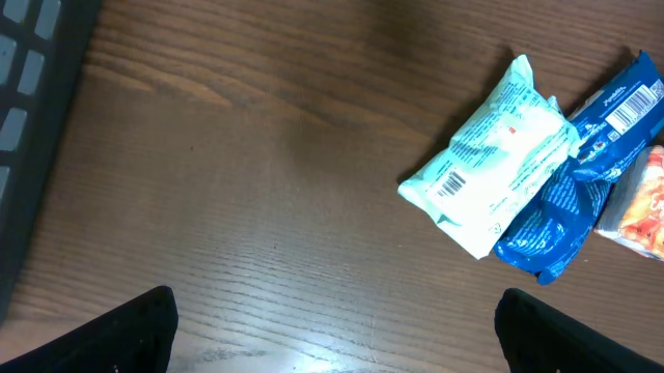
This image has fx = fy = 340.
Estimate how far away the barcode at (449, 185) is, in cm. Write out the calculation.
True size ≈ 2.0 cm
Endpoints: (440, 196), (459, 176)
Apparent size = sqrt((459 - 440)^2 + (196 - 176)^2) = 28 px
Distance from the camera = focal length * true size / apparent size = 340 * 2.0 / 28 = 24.3 cm
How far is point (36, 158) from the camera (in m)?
0.229
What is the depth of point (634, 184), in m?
0.241
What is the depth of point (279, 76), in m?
0.261
